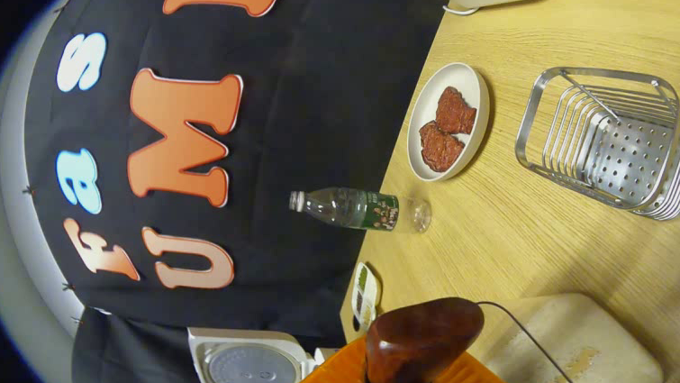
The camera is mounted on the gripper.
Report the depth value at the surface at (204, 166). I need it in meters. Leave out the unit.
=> 0.675
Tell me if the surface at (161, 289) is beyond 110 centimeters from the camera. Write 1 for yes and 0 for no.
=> 0
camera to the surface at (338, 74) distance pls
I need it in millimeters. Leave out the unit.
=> 610
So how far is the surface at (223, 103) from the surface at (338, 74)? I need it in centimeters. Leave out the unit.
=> 27.2
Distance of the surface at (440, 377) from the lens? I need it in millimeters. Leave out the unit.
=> 80
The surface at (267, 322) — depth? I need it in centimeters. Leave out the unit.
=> 94.8
